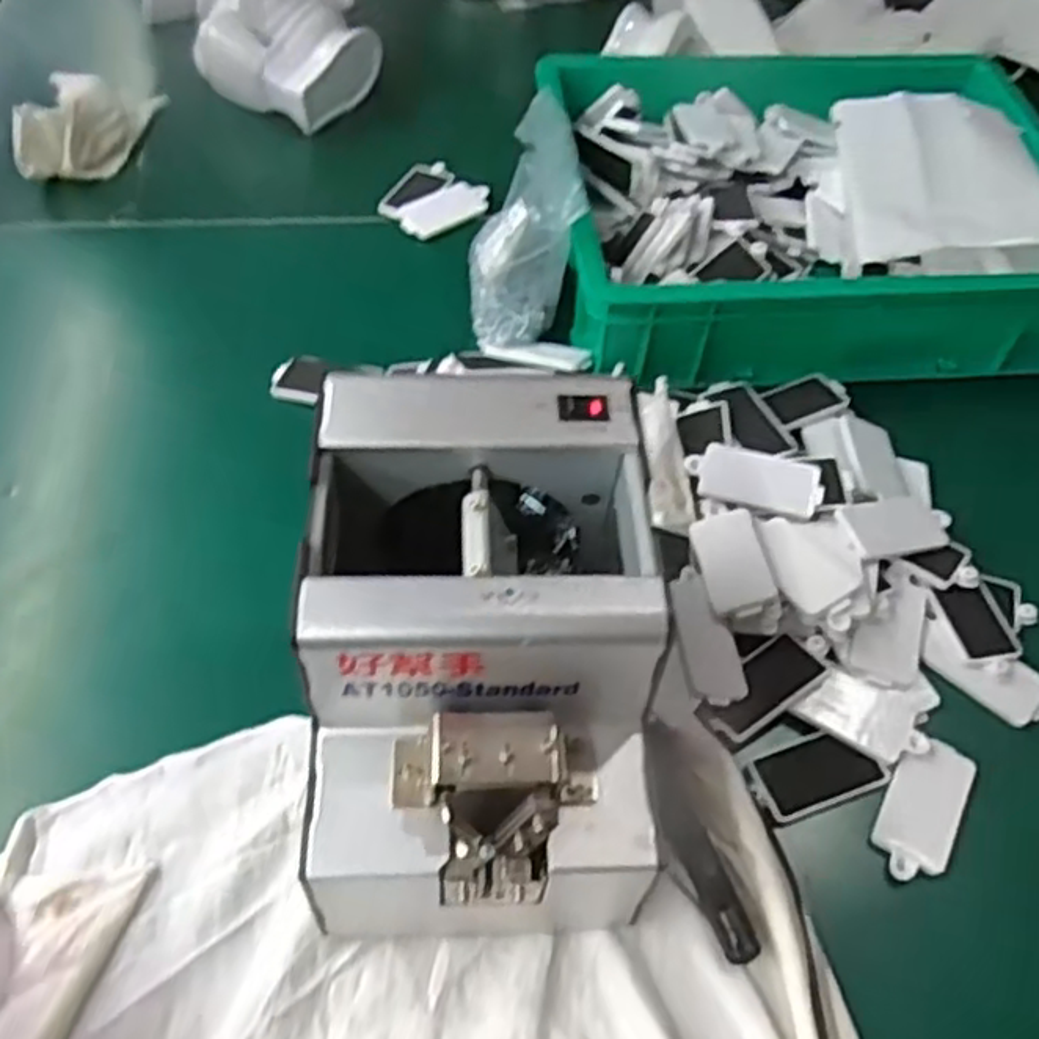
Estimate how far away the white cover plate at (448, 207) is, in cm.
67.8
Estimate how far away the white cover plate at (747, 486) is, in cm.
50.8
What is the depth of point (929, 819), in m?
0.42
